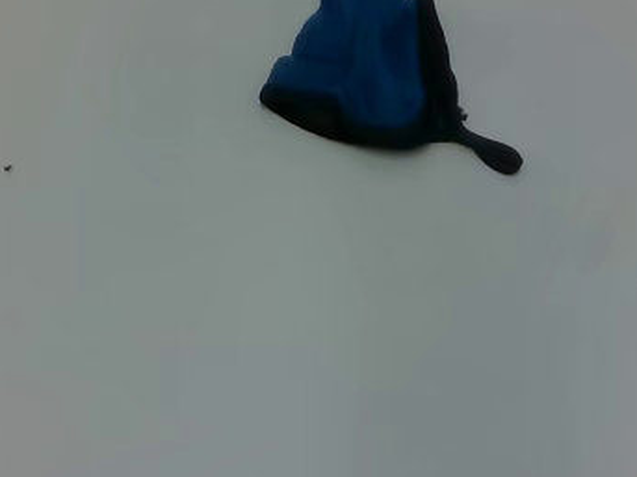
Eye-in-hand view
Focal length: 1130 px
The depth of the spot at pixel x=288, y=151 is 0.60 metres.
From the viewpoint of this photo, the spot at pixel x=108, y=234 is 0.57 metres away.
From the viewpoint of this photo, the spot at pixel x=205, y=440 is 0.50 metres away.
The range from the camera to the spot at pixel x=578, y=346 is 0.53 metres.
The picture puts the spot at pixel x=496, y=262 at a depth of 0.56 metres.
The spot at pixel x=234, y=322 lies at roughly 0.54 metres from the camera.
